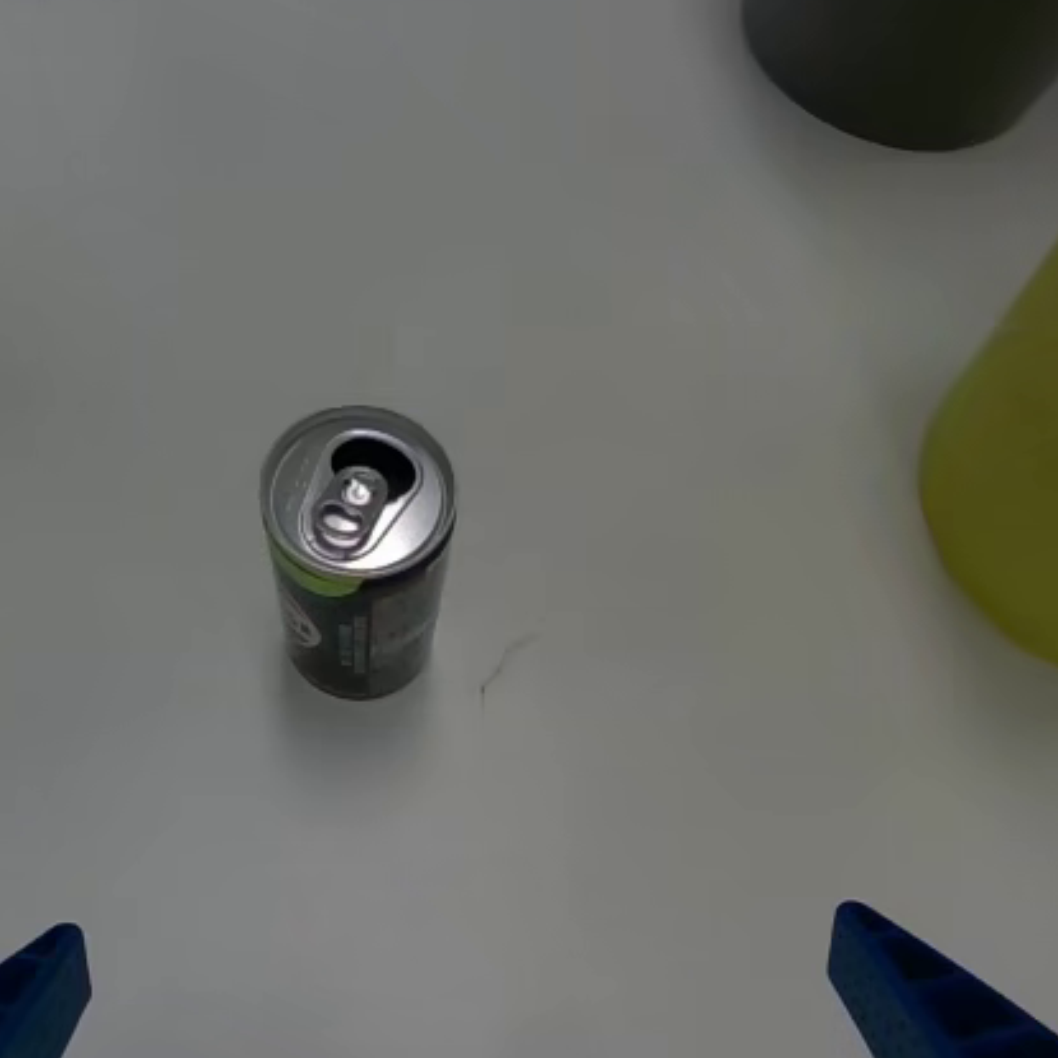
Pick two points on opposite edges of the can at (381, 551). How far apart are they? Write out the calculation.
True size ≈ 4.5 cm
Endpoints: (271, 551), (447, 551)
Size in the image = 447 - 271 = 176 px
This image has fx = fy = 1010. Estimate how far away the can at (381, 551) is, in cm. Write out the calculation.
Distance = focal length * true size / size in the image = 1010 * 4.5 / 176 = 25.8 cm
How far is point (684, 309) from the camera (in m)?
0.42
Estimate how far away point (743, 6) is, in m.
0.49
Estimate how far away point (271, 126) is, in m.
0.43
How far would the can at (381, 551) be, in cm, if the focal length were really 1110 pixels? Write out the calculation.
Distance = focal length * true size / size in the image = 1110 * 4.5 / 176 = 28.4 cm
